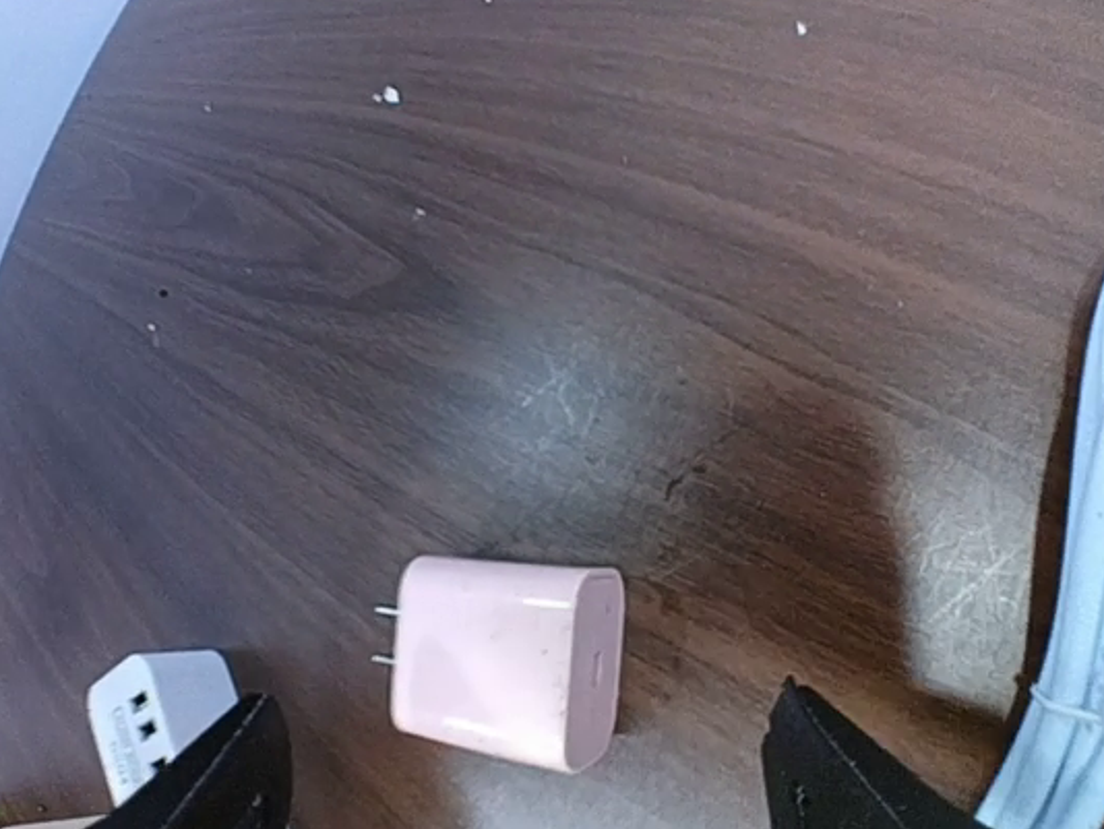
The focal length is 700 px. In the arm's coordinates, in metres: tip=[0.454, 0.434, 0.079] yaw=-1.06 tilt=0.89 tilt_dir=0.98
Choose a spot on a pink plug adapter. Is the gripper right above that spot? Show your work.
Pink plug adapter: at (503, 660)
Where the gripper would land: (657, 690)
Gap right in the picture ≈ -0.022 m
Gap up in the picture ≈ 0.010 m
Picture right, in the arm's axes = (cos(yaw), sin(yaw)) = (cos(-1.06), sin(-1.06)) = (0.489, -0.872)
Picture up, in the arm's axes = (-sin(yaw), cos(yaw)) = (0.872, 0.489)
Move = gap right × picture right + gap up × picture up = -0.022 × (0.489, -0.872) + 0.010 × (0.872, 0.489) = (-0.002, 0.024) m
Goal = tip + move = (0.454, 0.434) + (-0.002, 0.024) = (0.452, 0.458) m
Distance to move = √((-0.002)² + 0.024²) = 0.024 m
Lined up (within 0.02 m)? 0.024 ≥ 0.02, so no
